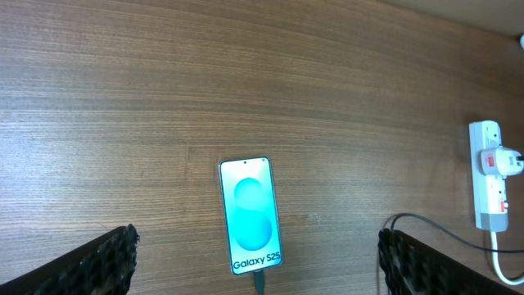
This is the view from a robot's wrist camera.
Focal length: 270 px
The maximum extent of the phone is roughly 0.143 m.
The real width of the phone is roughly 0.068 m.
